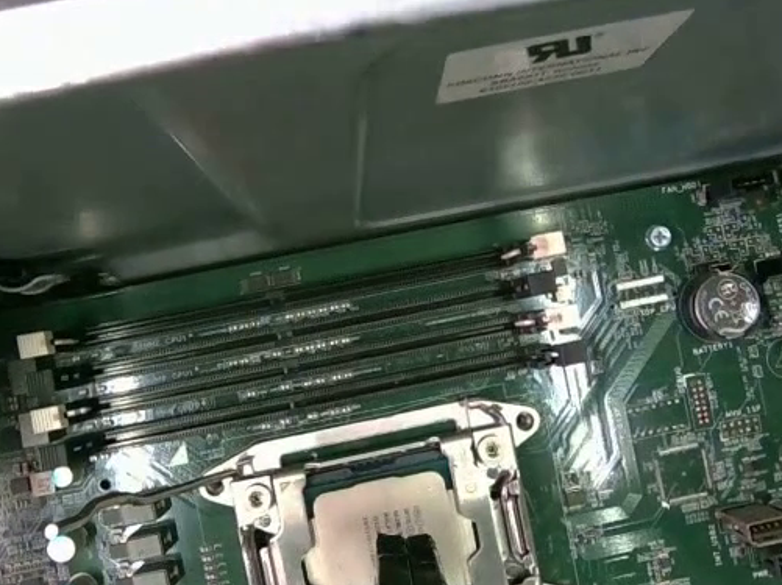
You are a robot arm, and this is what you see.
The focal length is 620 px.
Q1. Quick check: width of the single coin battery?
A1. Approximately 23 millimeters.

Q2. Give me the range from the camera to the cpu cover.
A2. Around 179 millimeters.

Q3. Find the distance between the single coin battery and the camera.
A3. About 184 millimeters from the camera.

